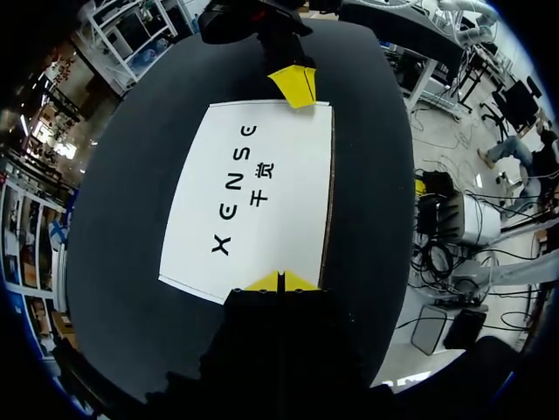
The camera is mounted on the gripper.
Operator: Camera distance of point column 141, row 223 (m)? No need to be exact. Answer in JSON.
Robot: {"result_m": 0.20}
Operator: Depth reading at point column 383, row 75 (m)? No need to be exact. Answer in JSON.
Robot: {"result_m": 0.22}
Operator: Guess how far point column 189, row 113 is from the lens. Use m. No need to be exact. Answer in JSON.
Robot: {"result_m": 0.24}
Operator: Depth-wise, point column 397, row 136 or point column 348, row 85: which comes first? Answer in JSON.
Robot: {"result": "point column 397, row 136"}
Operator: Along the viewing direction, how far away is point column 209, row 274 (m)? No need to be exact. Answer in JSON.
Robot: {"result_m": 0.12}
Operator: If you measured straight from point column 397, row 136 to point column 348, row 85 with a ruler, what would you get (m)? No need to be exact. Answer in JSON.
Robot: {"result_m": 0.11}
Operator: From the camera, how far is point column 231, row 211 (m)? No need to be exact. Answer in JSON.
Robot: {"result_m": 0.14}
